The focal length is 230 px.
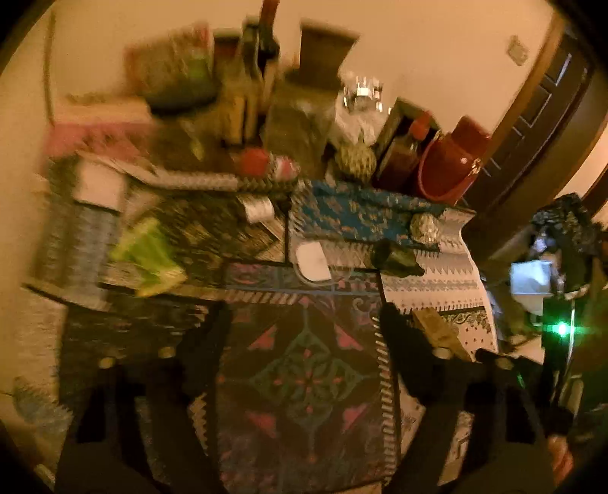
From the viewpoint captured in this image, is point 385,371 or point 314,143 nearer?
point 385,371

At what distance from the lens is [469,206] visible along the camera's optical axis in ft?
4.636

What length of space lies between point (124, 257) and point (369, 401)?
32.2 cm

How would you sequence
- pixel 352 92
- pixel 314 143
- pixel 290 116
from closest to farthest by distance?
pixel 290 116
pixel 314 143
pixel 352 92

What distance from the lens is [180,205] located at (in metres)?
0.276

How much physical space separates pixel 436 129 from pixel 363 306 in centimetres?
30.9

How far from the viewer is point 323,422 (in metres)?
0.183

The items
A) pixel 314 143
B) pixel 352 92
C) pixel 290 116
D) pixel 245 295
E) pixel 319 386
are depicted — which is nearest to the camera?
pixel 319 386

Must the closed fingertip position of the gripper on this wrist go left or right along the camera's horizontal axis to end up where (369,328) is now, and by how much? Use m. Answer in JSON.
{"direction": "right", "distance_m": 0.074}

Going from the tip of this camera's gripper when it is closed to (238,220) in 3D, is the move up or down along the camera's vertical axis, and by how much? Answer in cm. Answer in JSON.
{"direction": "up", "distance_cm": 6.6}

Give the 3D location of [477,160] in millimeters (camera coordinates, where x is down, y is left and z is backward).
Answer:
(-132, -271, -277)

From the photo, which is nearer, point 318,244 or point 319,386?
point 319,386

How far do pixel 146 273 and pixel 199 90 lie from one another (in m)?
0.214

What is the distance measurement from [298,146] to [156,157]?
0.200 m

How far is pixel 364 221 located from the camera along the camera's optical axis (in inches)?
13.52

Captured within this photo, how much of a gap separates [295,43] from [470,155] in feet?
1.402

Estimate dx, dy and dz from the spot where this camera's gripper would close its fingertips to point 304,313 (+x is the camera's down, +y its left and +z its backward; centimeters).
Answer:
(3.8, 0.0, -11.5)

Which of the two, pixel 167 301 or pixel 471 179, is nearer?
pixel 167 301

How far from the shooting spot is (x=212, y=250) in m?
0.258

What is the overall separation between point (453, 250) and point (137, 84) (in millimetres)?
743

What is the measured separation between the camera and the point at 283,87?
0.821 ft

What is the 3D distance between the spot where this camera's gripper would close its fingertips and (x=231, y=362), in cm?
12.7

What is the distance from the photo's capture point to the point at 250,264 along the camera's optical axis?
263 millimetres

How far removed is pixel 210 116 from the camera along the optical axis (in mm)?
235

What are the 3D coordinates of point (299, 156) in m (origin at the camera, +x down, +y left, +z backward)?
(-0.133, 0.008, -0.335)

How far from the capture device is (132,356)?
0.171 meters

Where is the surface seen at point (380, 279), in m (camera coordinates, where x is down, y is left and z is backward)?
(0.045, -0.098, -0.293)
